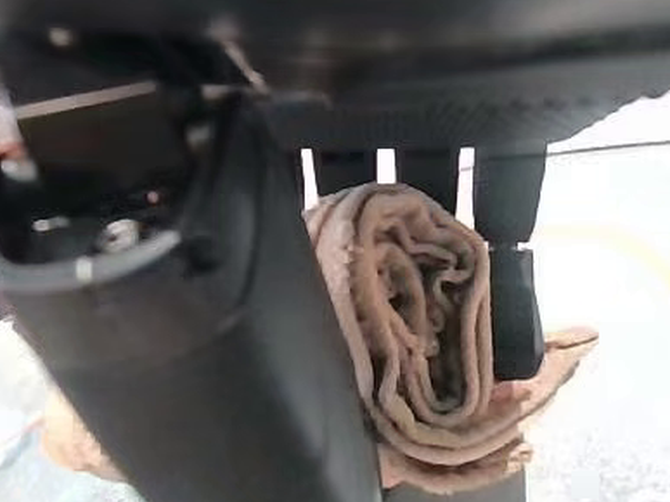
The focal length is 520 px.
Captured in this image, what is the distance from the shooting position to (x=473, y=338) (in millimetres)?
92

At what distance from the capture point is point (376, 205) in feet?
0.289

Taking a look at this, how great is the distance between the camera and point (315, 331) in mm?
66

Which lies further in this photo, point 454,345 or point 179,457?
point 454,345

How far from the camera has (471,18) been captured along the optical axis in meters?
0.048

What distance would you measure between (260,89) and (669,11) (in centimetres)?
4.0

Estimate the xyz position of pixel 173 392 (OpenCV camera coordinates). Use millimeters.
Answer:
(-18, 16, 58)

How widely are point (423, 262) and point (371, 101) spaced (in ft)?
0.130

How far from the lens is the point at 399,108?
2.49 inches

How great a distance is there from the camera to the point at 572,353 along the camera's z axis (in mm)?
115

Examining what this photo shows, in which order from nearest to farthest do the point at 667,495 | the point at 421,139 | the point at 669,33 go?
1. the point at 669,33
2. the point at 421,139
3. the point at 667,495

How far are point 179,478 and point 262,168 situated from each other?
3.9 cm

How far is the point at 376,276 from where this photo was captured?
8.5 centimetres

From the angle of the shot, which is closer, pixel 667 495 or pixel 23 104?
pixel 23 104

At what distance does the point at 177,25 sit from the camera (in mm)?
51

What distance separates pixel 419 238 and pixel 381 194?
0.010 metres

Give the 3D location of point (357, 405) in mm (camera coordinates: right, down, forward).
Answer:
(3, 24, 78)

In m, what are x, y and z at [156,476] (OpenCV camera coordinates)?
(-0.022, 0.028, 0.065)

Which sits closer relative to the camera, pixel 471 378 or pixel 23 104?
pixel 23 104

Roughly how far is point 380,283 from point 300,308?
25mm

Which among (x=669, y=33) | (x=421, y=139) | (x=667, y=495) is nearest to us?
(x=669, y=33)

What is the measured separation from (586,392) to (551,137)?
0.150 metres

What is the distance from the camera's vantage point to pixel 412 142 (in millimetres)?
76
